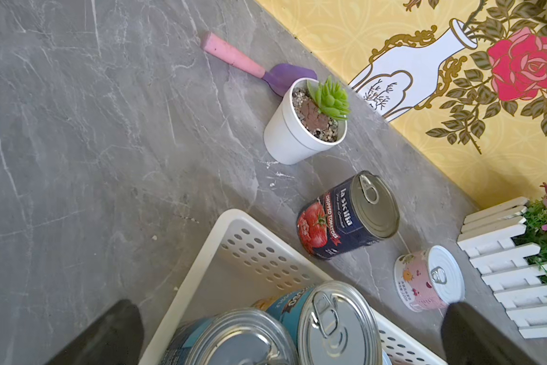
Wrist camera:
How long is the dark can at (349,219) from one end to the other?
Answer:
Approximately 12.3 cm.
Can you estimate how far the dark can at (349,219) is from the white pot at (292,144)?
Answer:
Approximately 11.3 cm.
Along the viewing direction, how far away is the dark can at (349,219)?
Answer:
Approximately 34.2 cm.
